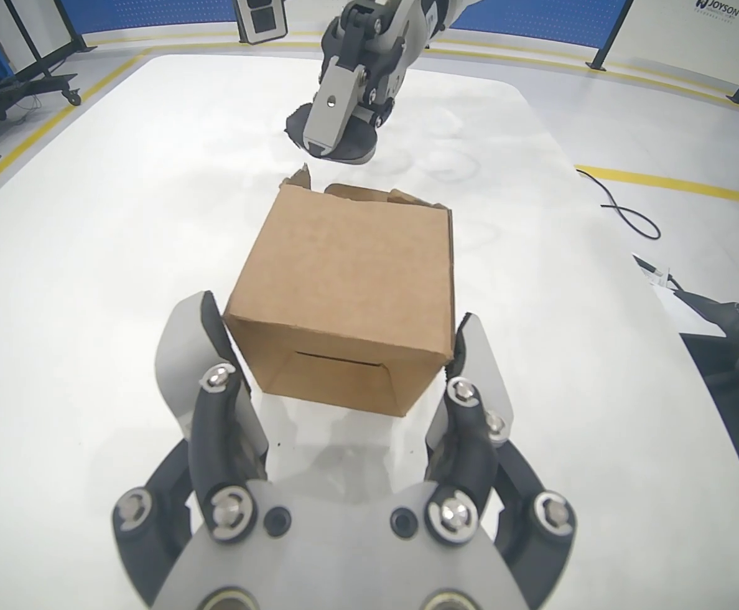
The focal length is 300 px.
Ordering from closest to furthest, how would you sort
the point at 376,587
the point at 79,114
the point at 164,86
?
1. the point at 376,587
2. the point at 164,86
3. the point at 79,114

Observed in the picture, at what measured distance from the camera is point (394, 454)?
0.15m

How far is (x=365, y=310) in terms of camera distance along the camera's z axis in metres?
0.10

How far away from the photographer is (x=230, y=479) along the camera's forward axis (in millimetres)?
60

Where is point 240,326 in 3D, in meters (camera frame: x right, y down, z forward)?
(-0.044, 0.007, 0.099)

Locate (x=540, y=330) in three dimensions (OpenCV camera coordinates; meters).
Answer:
(0.117, 0.017, 0.209)

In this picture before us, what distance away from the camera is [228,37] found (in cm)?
233.6

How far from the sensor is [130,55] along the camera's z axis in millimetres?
2157

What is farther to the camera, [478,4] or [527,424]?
[478,4]

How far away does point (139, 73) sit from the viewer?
0.40m

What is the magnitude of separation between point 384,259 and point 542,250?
0.20 metres

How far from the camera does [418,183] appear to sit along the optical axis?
0.973 feet

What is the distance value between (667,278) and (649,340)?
118.2cm

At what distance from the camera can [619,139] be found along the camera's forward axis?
174.3 centimetres

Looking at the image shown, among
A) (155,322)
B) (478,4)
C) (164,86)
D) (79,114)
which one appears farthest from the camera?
(478,4)

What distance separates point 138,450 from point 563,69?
3.43 m

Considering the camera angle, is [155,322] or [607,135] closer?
[155,322]

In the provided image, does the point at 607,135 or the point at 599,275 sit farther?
the point at 607,135

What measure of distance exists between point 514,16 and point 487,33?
22.3 centimetres

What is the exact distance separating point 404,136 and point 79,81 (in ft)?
9.84

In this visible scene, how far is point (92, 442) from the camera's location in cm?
13.3

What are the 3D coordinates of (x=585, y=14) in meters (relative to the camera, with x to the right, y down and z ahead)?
(1.714, -2.289, 2.259)

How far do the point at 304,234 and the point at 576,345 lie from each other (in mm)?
194
